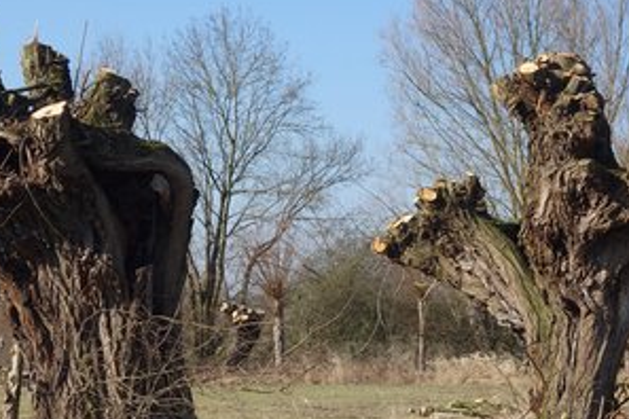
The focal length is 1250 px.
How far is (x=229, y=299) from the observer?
3895 centimetres

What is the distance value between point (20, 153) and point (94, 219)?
0.52m

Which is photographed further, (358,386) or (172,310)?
(358,386)

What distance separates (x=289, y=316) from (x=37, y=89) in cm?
2857

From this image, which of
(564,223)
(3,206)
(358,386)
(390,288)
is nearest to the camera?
(3,206)

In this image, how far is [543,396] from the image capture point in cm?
998

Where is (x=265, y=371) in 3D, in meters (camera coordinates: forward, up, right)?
(6.95, -0.91, -0.27)

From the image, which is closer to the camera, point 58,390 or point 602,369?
point 58,390

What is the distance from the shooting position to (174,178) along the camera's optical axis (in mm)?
6610

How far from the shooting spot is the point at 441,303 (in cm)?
3508

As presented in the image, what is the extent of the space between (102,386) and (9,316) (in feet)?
2.26

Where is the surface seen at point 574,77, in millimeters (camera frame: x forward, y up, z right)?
(9843, 1046, 2061)

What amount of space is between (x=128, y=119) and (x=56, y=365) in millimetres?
1541

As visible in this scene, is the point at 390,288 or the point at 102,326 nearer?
the point at 102,326

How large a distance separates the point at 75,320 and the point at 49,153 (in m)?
0.88

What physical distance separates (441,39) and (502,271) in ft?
54.6

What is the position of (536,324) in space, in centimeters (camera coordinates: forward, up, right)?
(1017, -95, 183)

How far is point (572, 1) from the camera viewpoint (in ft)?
83.9

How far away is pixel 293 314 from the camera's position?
116 feet

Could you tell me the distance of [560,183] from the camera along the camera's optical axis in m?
9.57

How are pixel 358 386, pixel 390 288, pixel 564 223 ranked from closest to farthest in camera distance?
pixel 564 223
pixel 358 386
pixel 390 288

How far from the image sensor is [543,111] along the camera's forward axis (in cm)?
980

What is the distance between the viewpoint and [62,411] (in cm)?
626
